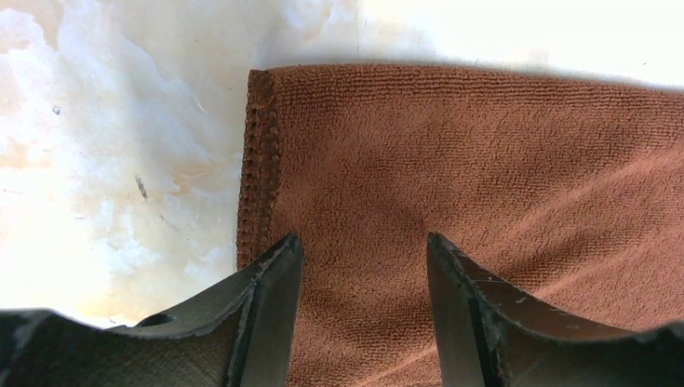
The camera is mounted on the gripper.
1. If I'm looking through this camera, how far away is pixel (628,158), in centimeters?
15.2 centimeters
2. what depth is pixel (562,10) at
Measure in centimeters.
13.5 centimeters
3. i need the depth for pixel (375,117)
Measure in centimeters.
13.8 centimeters
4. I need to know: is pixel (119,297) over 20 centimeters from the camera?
No
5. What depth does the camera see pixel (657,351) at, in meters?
0.036 meters
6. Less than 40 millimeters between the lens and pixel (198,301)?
No
